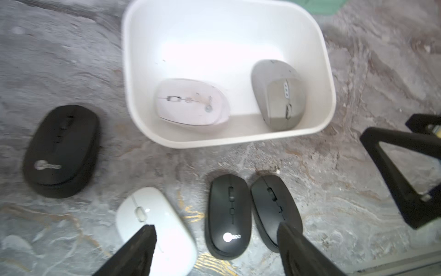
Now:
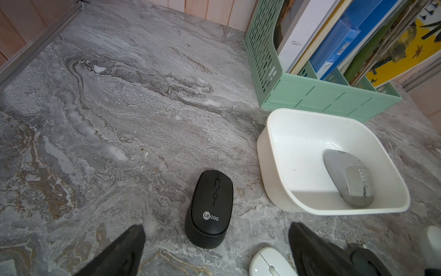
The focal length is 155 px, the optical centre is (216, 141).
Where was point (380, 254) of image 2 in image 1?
[295, 177]
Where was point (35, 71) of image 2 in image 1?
out of view
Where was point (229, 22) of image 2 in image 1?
out of view
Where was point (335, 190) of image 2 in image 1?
[256, 113]
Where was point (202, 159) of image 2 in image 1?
[63, 91]
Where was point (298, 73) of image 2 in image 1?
out of view
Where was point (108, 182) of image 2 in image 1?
out of view
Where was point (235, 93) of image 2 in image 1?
out of view
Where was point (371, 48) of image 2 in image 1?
out of view
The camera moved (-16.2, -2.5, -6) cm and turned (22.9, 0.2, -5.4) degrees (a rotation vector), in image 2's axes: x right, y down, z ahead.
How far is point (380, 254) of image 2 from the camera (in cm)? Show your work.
Same point in image 1: (295, 177)
Lens distortion: small, but non-square pixels can throw off triangulation
Estimated depth: about 25.4 cm
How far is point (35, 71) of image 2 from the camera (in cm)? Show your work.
Same point in image 1: out of view, so can't triangulate
Estimated depth: about 26.2 cm
